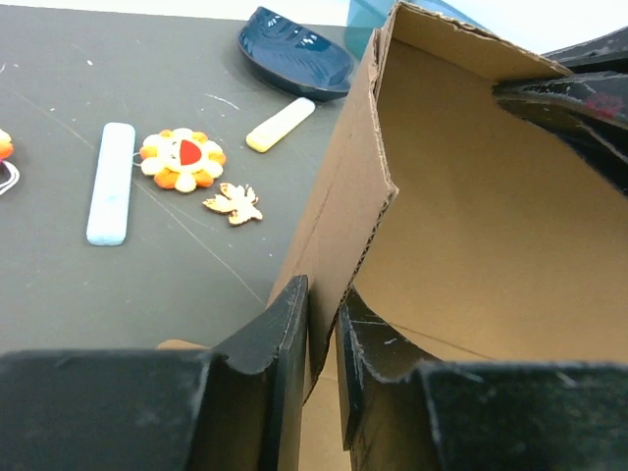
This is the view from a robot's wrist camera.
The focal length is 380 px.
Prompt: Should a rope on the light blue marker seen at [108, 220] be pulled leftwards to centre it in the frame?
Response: no

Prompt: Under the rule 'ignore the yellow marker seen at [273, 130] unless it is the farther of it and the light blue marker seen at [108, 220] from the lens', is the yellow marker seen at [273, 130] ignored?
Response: no

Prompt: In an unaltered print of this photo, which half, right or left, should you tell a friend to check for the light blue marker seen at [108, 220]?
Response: left

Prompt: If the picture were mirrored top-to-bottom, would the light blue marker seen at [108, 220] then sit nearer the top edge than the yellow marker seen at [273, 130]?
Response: yes

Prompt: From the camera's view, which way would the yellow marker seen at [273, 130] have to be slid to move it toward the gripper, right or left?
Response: right

